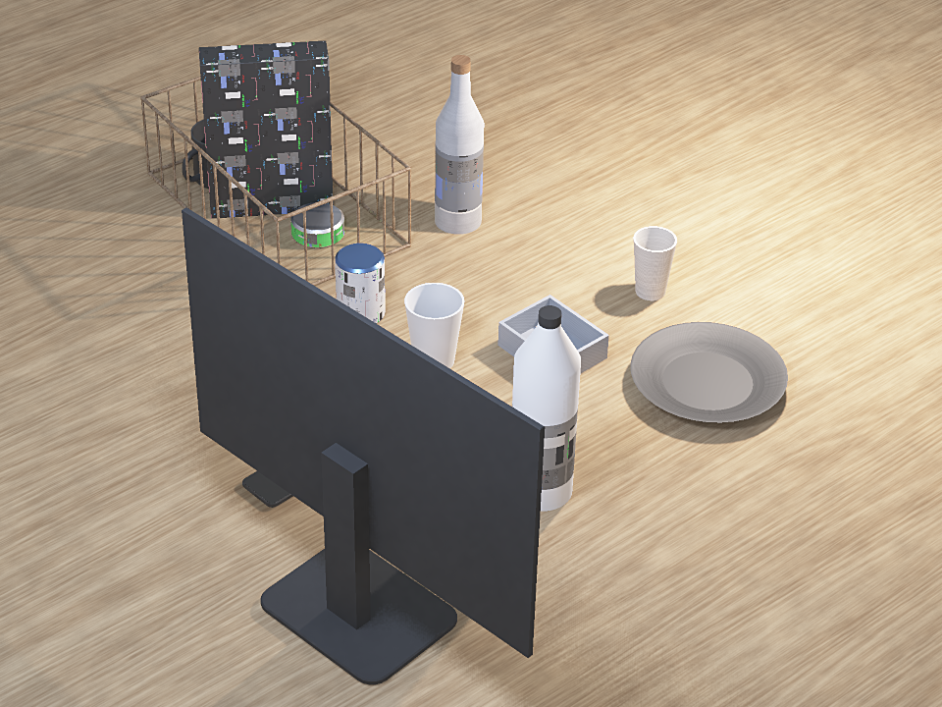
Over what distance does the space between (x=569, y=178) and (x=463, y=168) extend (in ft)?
0.894

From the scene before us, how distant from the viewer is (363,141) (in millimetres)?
3564

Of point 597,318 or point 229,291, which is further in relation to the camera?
point 597,318

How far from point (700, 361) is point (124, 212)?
97.3cm

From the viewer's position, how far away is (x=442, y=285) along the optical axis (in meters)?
3.075

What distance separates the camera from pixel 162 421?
9.835 feet

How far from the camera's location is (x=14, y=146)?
353.3cm

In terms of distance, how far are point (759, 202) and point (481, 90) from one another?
0.564 m

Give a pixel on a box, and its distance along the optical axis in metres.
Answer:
(267, 125), 3.285 metres

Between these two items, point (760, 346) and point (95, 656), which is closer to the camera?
point (95, 656)

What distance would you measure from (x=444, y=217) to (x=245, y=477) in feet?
2.147

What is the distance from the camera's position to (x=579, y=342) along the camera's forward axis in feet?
10.336

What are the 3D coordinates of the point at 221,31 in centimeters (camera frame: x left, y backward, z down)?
(45.7, -383.6, -58.8)

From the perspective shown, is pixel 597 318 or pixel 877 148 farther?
pixel 877 148

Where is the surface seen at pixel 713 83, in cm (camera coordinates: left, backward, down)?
(-43.2, -372.8, -47.9)

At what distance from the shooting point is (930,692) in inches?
103.42

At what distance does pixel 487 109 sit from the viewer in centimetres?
365.0

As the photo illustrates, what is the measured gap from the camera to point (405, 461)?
246.3 centimetres
